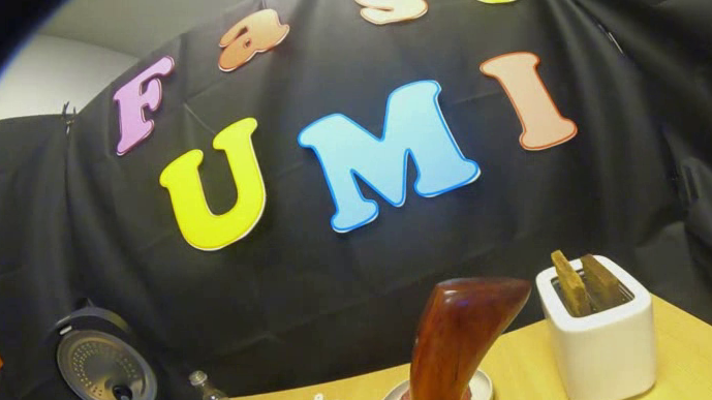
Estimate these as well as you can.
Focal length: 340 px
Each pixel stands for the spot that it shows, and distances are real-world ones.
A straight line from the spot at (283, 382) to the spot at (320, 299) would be 0.32 meters long.
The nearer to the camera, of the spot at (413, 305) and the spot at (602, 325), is the spot at (602, 325).
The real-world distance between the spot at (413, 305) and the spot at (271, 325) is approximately 0.38 meters.
